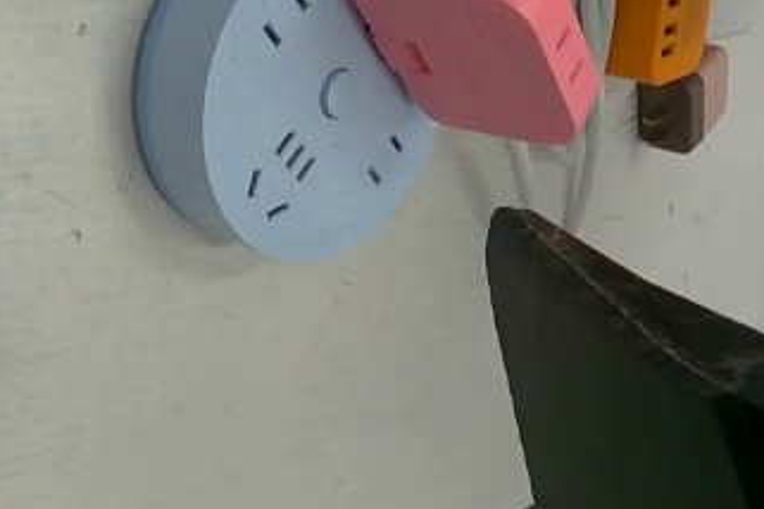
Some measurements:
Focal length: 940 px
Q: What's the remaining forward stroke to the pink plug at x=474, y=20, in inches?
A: In the gripper's forward direction, the gap from the tips to the pink plug at x=474, y=20 measures 3.2 in.
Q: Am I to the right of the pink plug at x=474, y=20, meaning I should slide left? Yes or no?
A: no
